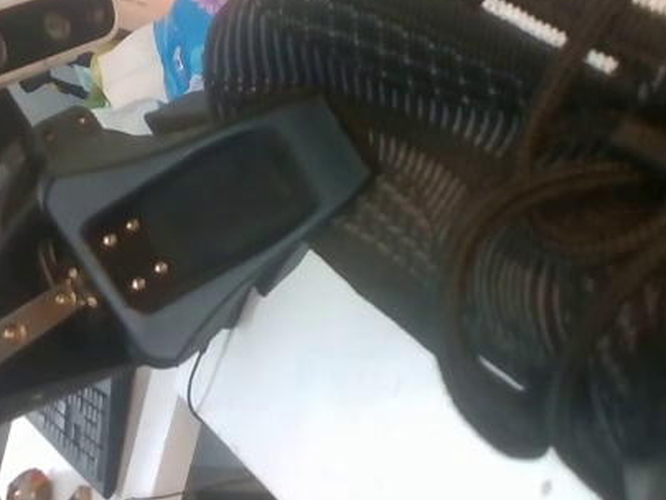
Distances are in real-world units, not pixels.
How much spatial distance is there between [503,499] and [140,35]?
2.659 feet

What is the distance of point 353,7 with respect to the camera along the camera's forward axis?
0.187 metres

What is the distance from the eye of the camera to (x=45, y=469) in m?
1.352

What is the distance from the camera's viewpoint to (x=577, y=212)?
0.153 meters

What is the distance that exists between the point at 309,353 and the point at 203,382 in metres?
0.217

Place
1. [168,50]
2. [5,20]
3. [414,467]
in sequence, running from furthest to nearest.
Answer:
1. [168,50]
2. [414,467]
3. [5,20]

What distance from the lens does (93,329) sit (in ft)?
0.763

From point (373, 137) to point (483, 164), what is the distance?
3.0 cm

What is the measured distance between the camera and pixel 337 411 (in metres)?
0.757

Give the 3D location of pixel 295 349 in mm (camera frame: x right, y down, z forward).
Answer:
(-31, 83, 831)

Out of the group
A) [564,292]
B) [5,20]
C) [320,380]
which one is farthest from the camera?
[320,380]

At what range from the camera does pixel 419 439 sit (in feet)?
2.161

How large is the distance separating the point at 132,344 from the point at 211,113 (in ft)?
0.190

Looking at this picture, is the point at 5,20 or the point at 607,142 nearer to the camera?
the point at 607,142

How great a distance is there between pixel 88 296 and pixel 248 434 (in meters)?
0.668

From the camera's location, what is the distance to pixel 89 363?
0.235 m

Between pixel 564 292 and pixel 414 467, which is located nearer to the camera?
pixel 564 292

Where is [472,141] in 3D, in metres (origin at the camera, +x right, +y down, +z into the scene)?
(0.026, -0.020, 0.183)

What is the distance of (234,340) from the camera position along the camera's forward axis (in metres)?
0.940

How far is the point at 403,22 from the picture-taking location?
0.181 m

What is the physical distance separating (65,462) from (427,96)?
1196mm

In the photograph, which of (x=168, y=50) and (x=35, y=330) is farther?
(x=168, y=50)

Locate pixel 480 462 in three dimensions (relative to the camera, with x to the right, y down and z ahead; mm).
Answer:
(88, 127, 600)
